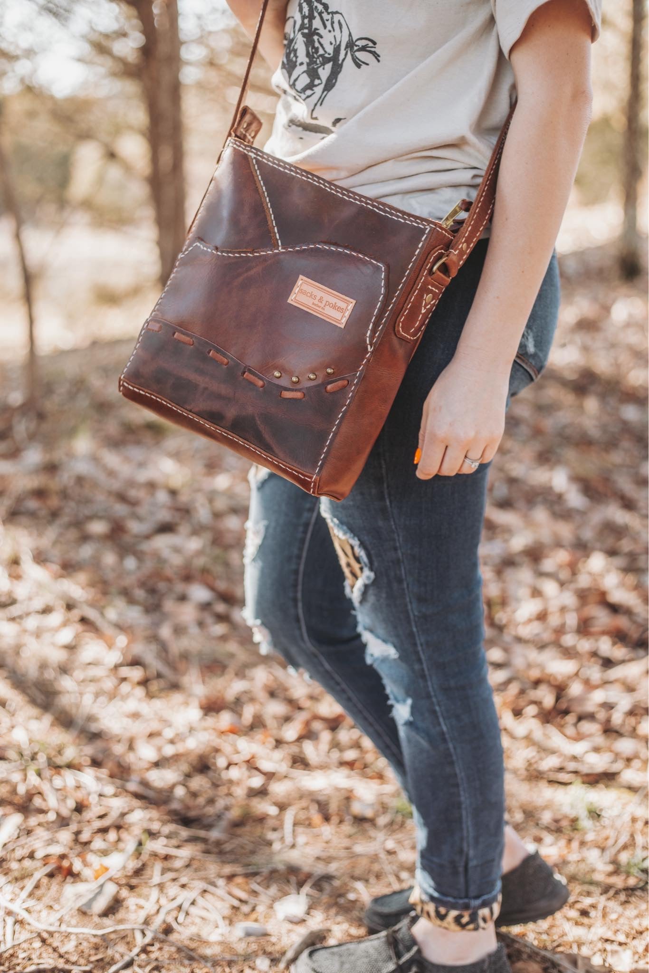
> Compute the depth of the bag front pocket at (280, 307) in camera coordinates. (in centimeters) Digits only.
108.6
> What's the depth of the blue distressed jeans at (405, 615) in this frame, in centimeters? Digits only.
118.1
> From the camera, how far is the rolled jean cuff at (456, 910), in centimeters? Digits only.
124.0
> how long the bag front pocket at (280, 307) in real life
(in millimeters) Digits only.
226
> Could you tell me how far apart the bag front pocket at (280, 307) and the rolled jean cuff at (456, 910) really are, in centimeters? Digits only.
74.1
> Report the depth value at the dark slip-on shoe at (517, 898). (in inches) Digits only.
54.5
